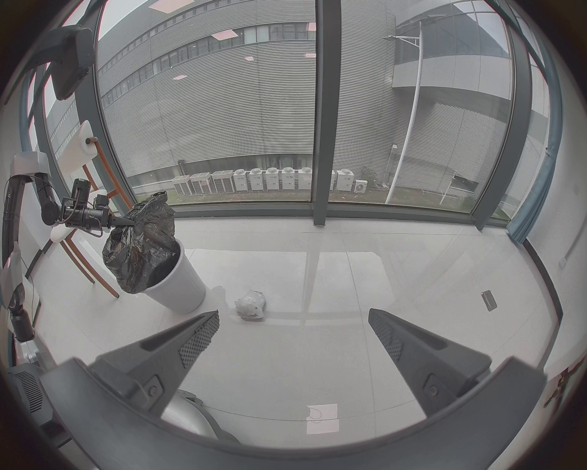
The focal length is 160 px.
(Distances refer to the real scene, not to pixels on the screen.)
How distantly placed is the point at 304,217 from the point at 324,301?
0.503 meters

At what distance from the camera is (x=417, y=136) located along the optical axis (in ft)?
2.032

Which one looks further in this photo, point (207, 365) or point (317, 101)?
point (317, 101)

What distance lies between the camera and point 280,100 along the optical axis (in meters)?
0.588

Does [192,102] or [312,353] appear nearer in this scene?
[312,353]

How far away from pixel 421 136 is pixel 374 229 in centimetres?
57.8

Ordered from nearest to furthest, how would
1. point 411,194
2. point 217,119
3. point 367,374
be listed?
point 367,374 → point 217,119 → point 411,194

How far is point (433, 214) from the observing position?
0.866 metres

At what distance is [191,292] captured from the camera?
0.481m

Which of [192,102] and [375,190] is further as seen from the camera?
[375,190]

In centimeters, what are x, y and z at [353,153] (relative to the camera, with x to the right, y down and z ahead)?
(30.5, -41.7, 73.0)

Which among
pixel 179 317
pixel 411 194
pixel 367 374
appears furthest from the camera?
pixel 411 194

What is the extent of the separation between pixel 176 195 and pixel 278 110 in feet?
2.753

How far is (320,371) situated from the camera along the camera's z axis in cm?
38.6

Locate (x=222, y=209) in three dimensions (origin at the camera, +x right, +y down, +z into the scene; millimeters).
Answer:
(-429, -159, 912)

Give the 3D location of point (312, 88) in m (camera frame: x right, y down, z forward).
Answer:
(0.085, -0.648, 0.545)

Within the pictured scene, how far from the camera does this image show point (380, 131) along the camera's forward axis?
0.640 m

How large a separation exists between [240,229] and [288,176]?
0.391 m

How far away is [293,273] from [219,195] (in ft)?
2.225

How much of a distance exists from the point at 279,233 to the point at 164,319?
0.651 metres

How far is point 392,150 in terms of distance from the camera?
0.694 meters

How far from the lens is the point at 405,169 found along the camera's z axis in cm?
75.5

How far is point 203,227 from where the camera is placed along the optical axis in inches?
34.25
